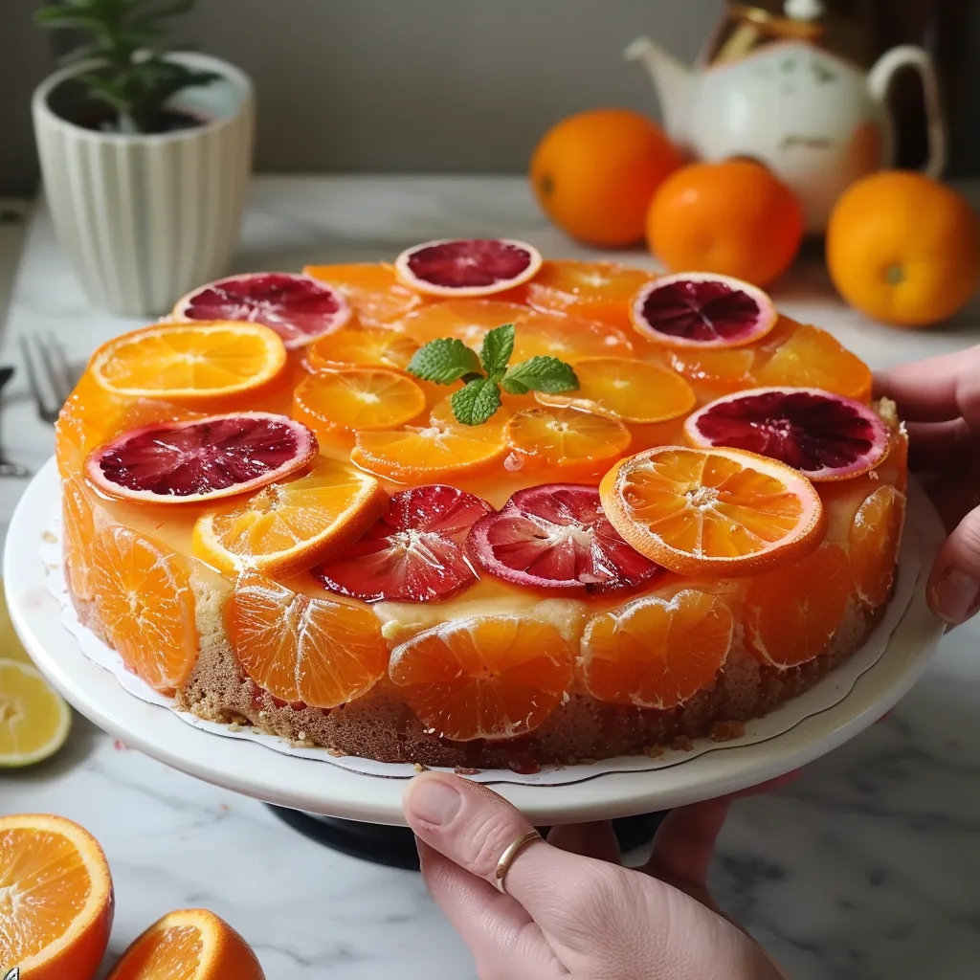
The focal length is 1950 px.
**Question:** The red citrus slice at pixel <201, 456> nearer to the lens than the whole orange at pixel <602, 173>?
**Answer:** Yes

**Question:** Report the point-to-point distance between the whole orange at pixel <602, 173> and the citrus upside-down cake at pixel <480, 503>.
**Answer:** Approx. 38.0 cm

**Question:** Between the citrus upside-down cake and the white ribbed planter pot, which is at greater depth?
**Answer:** The white ribbed planter pot

**Question:** How far off is the surface at <592, 76> from whoever took this picture?
**Answer:** Approx. 102.4 cm

**Question:** Which is farther away in this picture, the surface at <710, 224> or the mint sprig?
**Answer:** The surface at <710, 224>

**Question:** is the surface at <187, 323> closer than 100 cm to the camera
**Answer:** Yes

**Question:** What's the depth of the surface at <339, 528> in this frame?
**Answer:** Approx. 57.0 cm

**Question:** I want to know how far the red citrus slice at pixel <201, 456> is from the mint sprig at pixel <488, 372>.
**Answer:** Approx. 10.3 cm

